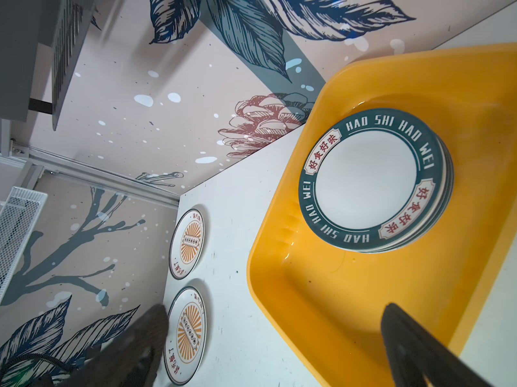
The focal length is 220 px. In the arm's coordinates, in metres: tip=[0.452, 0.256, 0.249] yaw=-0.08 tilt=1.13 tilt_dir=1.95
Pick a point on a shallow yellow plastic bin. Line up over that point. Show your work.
Shallow yellow plastic bin: pixel (490, 95)
Where the gripper would land: (411, 310)
Offset right in the image ~ 0.137 m
Offset up in the image ~ 0.198 m
Image right, in the arm's axes = (cos(yaw), sin(yaw)) = (cos(-0.08), sin(-0.08)) = (0.997, -0.080)
Image up, in the arm's axes = (-sin(yaw), cos(yaw)) = (0.080, 0.997)
Move = offset right * image right + offset up * image up = 0.137 * (0.997, -0.080) + 0.198 * (0.080, 0.997) = (0.152, 0.186) m
New position = tip + move = (0.452, 0.256) + (0.152, 0.186) = (0.604, 0.442) m
Distance to move = sqrt(0.152**2 + 0.186**2) = 0.240 m
Lined up before the move (within 0.02 m)? 0.240 >= 0.02, so no
